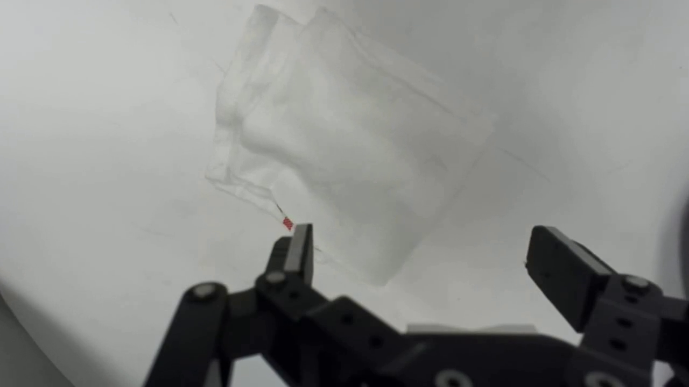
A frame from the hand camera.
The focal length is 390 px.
* **estimated depth of the point at (499, 313):** 13.0 in
* **the point at (220, 161) depth:** 12.3 in
* **which farther the point at (132, 166) vs the point at (203, 359):** the point at (132, 166)
* **the point at (315, 70) depth value:** 10.9 in
* **range to the point at (661, 167):** 10.7 in
* **the point at (547, 161) range from camera:** 11.1 in
